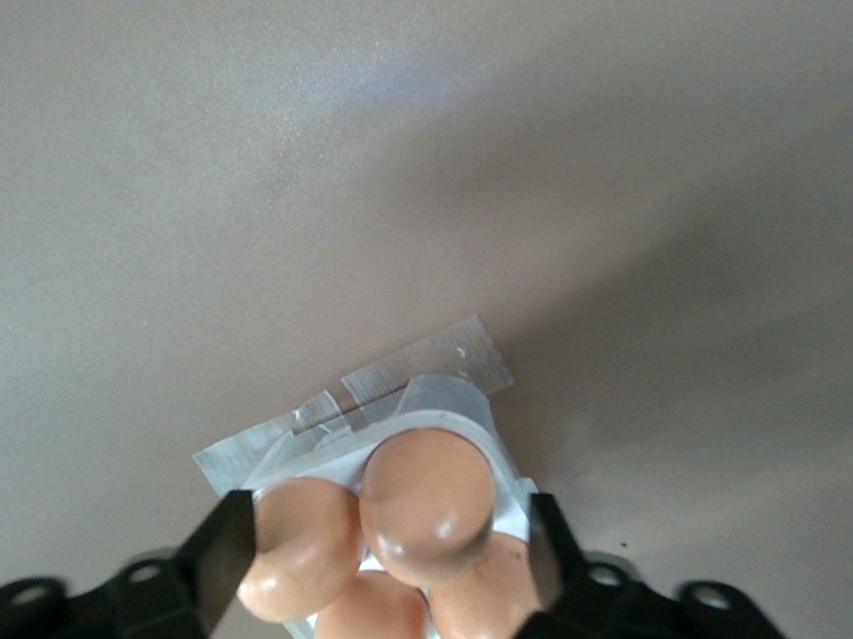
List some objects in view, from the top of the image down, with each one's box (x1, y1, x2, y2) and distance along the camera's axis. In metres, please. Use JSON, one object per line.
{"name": "clear plastic egg carton", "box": [243, 374, 536, 639], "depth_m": 0.161}
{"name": "brown egg", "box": [360, 429, 496, 587], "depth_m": 0.142}
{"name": "brown egg", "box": [237, 478, 365, 623], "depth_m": 0.151}
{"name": "brown egg", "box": [429, 532, 541, 639], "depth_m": 0.154}
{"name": "brown egg", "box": [315, 571, 429, 639], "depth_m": 0.167}

